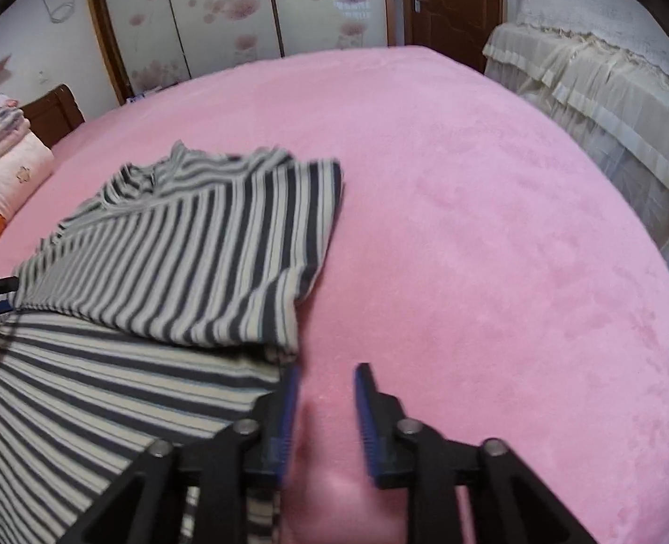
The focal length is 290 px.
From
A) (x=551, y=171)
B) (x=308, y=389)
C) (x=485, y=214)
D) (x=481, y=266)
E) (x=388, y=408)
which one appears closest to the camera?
(x=388, y=408)

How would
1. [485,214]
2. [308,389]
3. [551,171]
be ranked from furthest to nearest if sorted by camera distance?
[551,171]
[485,214]
[308,389]

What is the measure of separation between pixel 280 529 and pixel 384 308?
0.417 feet

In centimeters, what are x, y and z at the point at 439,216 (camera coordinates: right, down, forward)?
(7.7, -4.1, 19.8)

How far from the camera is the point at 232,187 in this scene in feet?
0.767

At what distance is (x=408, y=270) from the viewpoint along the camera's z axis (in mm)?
170

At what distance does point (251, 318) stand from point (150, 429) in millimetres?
89

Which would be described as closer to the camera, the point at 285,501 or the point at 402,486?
the point at 402,486

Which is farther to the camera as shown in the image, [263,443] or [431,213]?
[431,213]

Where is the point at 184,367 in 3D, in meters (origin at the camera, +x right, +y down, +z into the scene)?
(-0.085, 0.053, 0.140)

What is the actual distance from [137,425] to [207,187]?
212 millimetres

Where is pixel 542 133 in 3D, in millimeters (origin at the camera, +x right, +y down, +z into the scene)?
(302, -209, 300)

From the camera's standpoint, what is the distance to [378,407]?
0.086 metres

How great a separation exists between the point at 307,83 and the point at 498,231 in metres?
0.531

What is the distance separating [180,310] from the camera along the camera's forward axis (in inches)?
6.42

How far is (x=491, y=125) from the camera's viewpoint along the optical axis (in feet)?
1.012

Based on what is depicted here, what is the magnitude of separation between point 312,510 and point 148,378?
0.388ft

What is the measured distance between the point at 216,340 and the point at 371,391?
9.0cm

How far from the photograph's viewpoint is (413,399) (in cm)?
12.3

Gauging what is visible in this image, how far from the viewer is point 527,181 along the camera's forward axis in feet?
0.733

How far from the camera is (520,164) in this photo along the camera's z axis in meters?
0.244

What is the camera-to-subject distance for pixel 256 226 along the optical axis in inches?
7.85

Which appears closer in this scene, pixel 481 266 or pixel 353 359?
pixel 353 359
